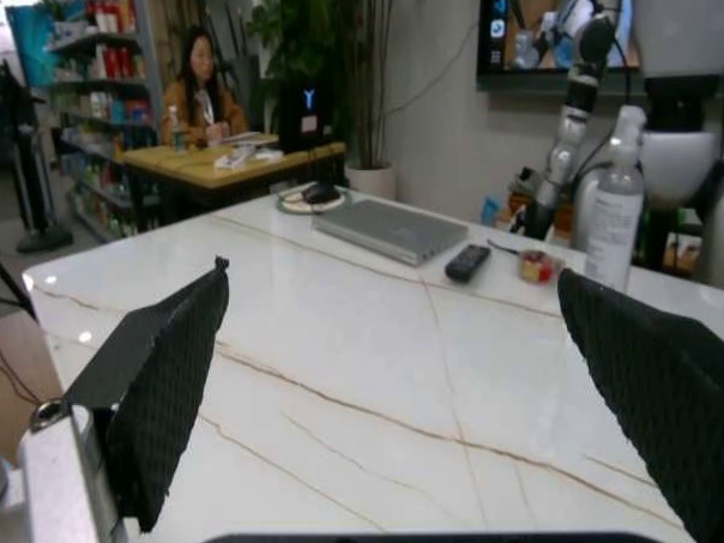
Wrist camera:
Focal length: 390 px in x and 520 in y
- Depth check: which is nearer the camera, the tabletop @ [368, 378] or the spot at pixel [201, 133]? Format: JSON
- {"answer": "tabletop @ [368, 378]"}
- Check if the spot at pixel [293, 494] is closer to camera than the spot at pixel [325, 48]. Format: JSON
- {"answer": true}
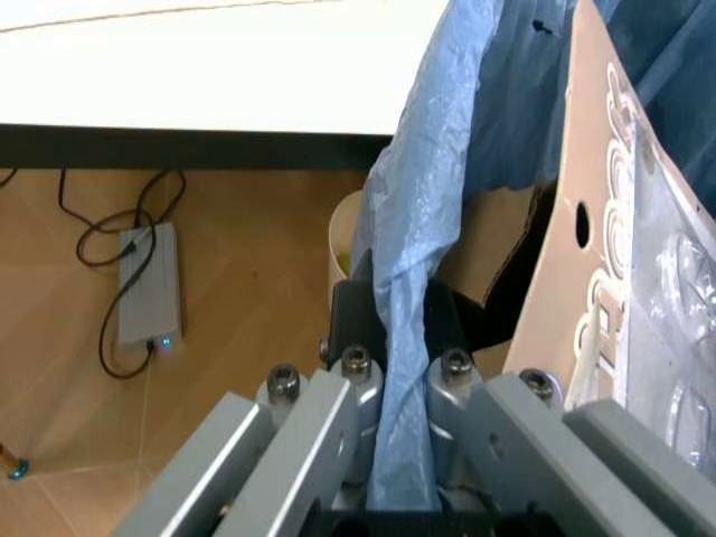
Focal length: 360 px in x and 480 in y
- Depth check: which is nearer the camera, the power brick @ [150, 279] or the spot at pixel [143, 24]? Format: JSON
- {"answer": "spot at pixel [143, 24]"}
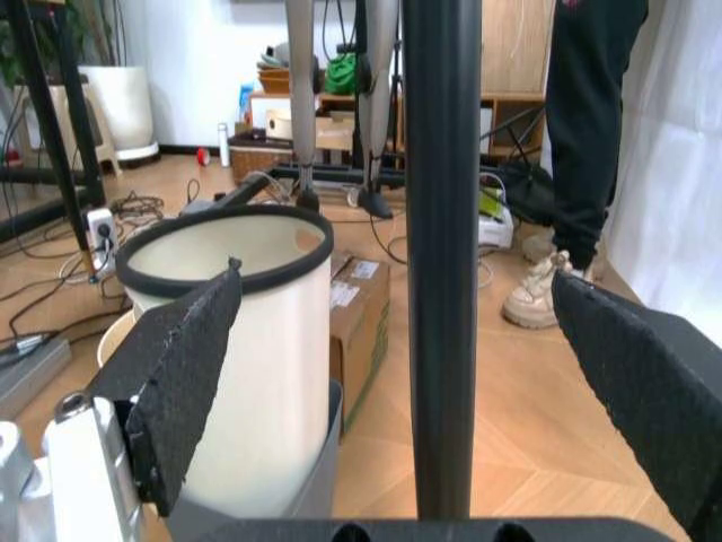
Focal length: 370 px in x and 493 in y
- Depth check: which is nearer the camera, the spot at pixel [490, 424] or the table leg @ [442, 250]? Format: JSON
- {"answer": "table leg @ [442, 250]"}
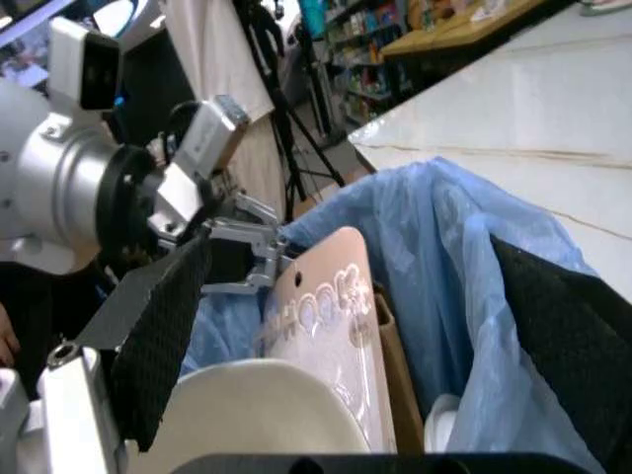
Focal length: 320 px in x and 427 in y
- Depth check: which is nearer the camera, the pale card @ [331, 326] or the spot at pixel [464, 80]? Format: JSON
- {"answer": "pale card @ [331, 326]"}
